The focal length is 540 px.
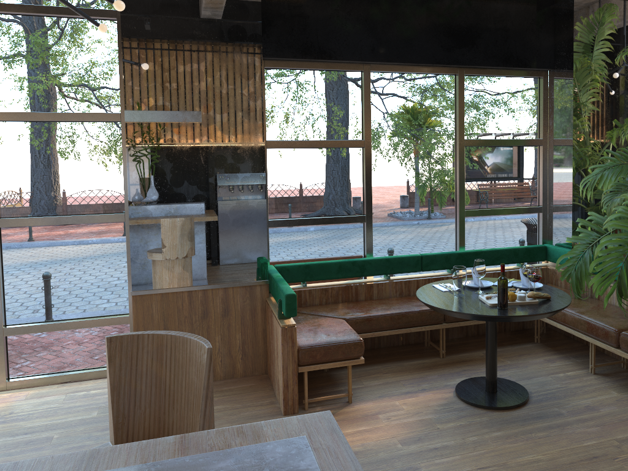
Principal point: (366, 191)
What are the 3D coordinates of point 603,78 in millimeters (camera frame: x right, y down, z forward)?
(2332, -1119, 5357)

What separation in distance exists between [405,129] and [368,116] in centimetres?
42

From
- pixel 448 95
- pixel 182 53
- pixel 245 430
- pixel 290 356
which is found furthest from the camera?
pixel 448 95

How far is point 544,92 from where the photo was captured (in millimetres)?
5600

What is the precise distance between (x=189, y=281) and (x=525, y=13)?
401 cm

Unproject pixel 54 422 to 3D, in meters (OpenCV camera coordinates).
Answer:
(-2.11, 1.57, 3.69)

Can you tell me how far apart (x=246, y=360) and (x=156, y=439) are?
3146mm

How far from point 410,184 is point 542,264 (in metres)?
1.66

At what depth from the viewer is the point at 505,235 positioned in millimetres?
5618

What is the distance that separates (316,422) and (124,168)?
356 cm

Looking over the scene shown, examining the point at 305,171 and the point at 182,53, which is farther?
the point at 305,171

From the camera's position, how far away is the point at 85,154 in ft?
14.4

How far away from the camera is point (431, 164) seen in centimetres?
532

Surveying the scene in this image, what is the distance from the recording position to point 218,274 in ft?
14.2

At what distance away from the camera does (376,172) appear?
5.15 m

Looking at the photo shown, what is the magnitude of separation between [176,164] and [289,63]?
53.0 inches

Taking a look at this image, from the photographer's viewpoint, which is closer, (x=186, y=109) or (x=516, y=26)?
(x=186, y=109)

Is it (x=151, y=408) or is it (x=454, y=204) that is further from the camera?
(x=454, y=204)

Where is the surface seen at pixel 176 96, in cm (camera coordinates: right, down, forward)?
(-144, -73, 415)

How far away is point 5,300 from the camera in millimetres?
4260

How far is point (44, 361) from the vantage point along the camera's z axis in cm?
437

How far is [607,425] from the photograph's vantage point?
354 centimetres

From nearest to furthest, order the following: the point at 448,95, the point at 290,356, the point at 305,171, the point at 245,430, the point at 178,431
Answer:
the point at 245,430
the point at 178,431
the point at 290,356
the point at 305,171
the point at 448,95
